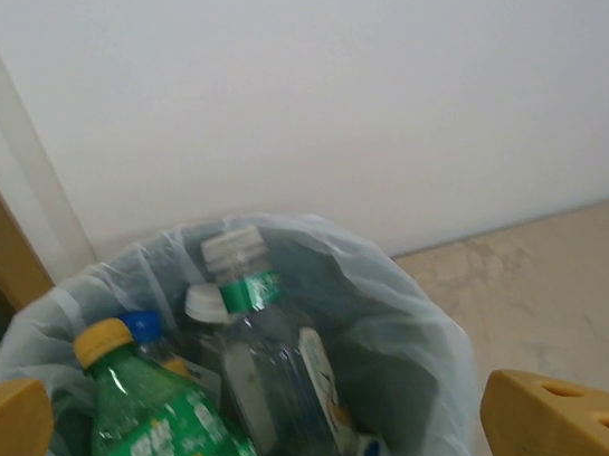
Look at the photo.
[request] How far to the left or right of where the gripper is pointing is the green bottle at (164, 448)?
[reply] 44 mm to the left
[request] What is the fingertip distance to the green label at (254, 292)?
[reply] approximately 183 mm
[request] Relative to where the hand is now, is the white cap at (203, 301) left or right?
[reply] left
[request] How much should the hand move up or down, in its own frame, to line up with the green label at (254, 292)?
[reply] 83 mm down
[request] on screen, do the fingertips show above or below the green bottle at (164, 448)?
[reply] above
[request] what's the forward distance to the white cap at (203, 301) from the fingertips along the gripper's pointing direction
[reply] approximately 185 mm
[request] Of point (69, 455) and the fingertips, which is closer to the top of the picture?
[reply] the fingertips
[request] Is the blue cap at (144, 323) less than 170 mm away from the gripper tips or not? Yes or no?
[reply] no
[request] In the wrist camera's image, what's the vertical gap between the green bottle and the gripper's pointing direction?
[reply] 105 mm down
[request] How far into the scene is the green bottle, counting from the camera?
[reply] approximately 200 mm
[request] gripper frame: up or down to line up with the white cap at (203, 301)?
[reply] down
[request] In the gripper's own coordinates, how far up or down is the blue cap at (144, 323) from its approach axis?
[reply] 114 mm down
